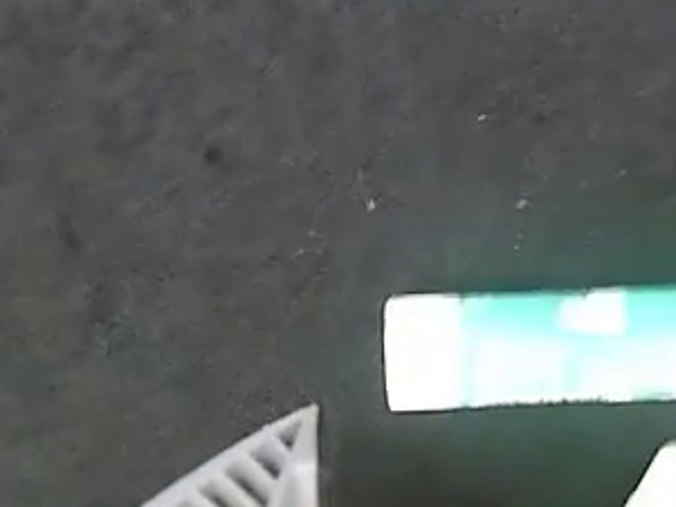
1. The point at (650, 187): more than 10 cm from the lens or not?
Yep.
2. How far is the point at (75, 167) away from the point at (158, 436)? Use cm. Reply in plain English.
distance from the point at (75, 167) to the point at (158, 436) is roughly 6.2 cm
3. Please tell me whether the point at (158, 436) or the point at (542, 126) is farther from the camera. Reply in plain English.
Between the point at (158, 436) and the point at (542, 126), the object deeper in the scene is the point at (158, 436).
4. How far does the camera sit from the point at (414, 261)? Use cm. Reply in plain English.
The distance from the camera to the point at (414, 261) is 19.7 cm.
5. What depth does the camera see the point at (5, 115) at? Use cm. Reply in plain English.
Relative to the camera, the point at (5, 115) sits at a depth of 18.7 cm.
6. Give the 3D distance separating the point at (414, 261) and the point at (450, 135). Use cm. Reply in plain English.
A straight line from the point at (414, 261) to the point at (450, 135) would be 2.6 cm long.
